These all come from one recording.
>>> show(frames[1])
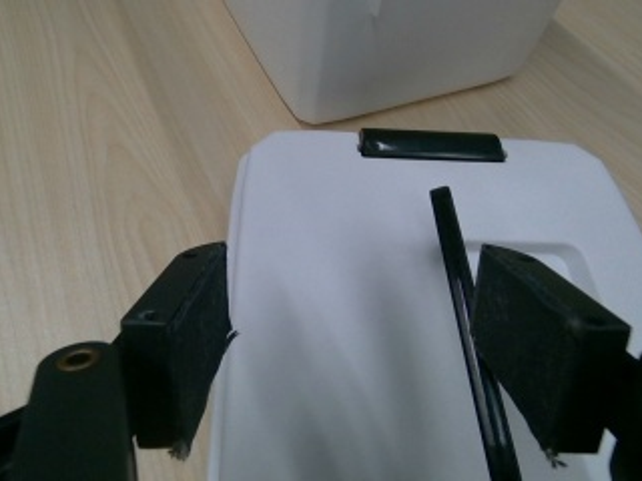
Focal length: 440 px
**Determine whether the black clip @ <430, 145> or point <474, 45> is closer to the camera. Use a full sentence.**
Between the black clip @ <430, 145> and point <474, 45>, the one more in the foreground is the black clip @ <430, 145>.

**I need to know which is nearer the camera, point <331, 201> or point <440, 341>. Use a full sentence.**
Between point <331, 201> and point <440, 341>, the one closer to the camera is point <440, 341>.

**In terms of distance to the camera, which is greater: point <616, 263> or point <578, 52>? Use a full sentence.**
Comparing how far point <616, 263> and point <578, 52> are from the camera, the farther is point <578, 52>.

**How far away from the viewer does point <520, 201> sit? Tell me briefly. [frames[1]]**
Point <520, 201> has a depth from the camera of 19.2 cm.

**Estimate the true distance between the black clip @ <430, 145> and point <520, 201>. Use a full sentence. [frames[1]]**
The vector from the black clip @ <430, 145> to point <520, 201> has a length of 4.6 cm.

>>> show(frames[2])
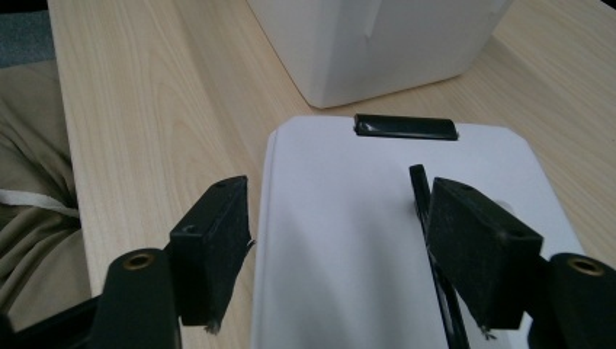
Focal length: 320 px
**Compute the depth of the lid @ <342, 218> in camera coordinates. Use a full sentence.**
The range from the camera to the lid @ <342, 218> is 17.0 cm.

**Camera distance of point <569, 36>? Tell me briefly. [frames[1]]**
The distance from the camera to point <569, 36> is 32.5 cm.

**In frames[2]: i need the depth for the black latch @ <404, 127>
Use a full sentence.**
The estimated depth of the black latch @ <404, 127> from the camera is 20.3 cm.

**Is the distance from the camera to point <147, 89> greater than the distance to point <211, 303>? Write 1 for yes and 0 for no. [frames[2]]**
1

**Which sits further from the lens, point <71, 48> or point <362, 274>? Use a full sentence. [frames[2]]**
Comparing point <362, 274> with point <71, 48>, the object at greater depth is point <71, 48>.

